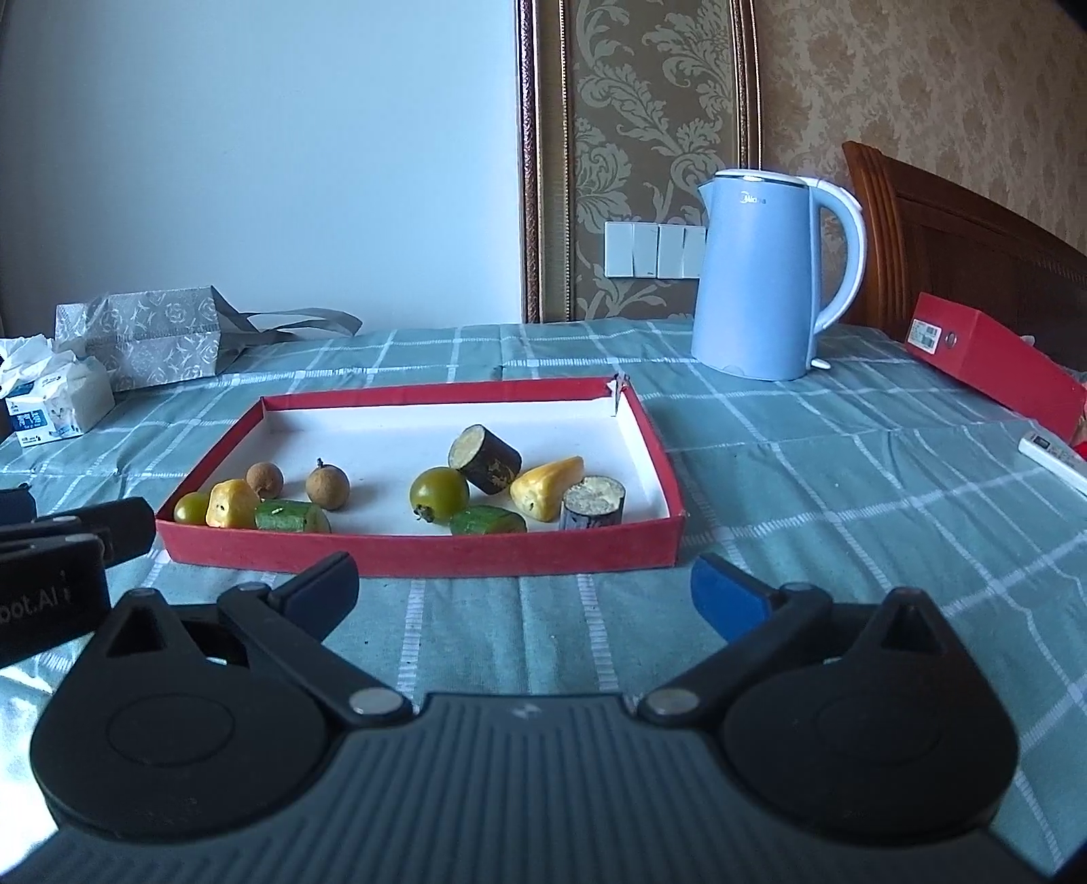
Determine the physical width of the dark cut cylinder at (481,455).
4.4cm
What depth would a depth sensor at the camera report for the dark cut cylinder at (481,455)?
30.4cm
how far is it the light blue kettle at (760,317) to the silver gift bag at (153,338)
73.8cm
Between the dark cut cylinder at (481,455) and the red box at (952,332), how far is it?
63.0cm
